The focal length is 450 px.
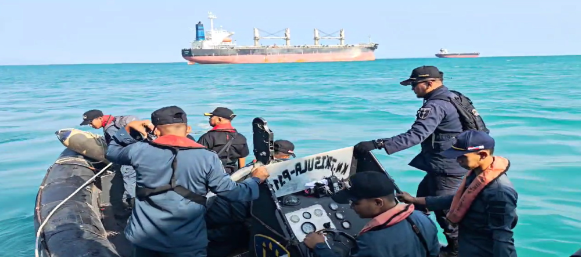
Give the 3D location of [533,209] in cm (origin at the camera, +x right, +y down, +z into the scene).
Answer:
(443, 148, 818)

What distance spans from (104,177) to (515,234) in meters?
6.34

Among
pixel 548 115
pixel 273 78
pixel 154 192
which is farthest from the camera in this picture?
pixel 273 78

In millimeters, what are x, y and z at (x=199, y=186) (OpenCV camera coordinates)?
(-559, 357, 2752)

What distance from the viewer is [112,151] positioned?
2986 millimetres

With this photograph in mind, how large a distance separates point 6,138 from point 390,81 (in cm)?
3160

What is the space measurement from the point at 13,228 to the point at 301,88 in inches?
1099

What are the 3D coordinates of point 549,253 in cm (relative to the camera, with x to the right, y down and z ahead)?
(384, 186, 662)

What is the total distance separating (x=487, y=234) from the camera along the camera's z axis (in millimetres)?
2740

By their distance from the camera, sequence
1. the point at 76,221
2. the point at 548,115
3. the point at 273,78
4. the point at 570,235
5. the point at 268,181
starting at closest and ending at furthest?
the point at 268,181
the point at 76,221
the point at 570,235
the point at 548,115
the point at 273,78

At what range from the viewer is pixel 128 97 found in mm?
30156

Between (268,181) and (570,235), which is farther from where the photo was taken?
(570,235)

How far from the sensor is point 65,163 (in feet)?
19.9

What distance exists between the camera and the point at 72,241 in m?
3.91

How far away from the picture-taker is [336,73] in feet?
176

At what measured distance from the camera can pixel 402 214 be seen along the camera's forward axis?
2.19m

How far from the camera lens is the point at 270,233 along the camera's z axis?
10.8 feet

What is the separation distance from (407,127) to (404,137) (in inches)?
560

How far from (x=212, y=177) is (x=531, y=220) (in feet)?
22.8

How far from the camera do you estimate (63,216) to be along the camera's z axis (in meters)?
4.49

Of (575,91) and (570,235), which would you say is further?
(575,91)

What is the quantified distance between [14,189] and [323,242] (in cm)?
953

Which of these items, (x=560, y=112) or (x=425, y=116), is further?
(x=560, y=112)
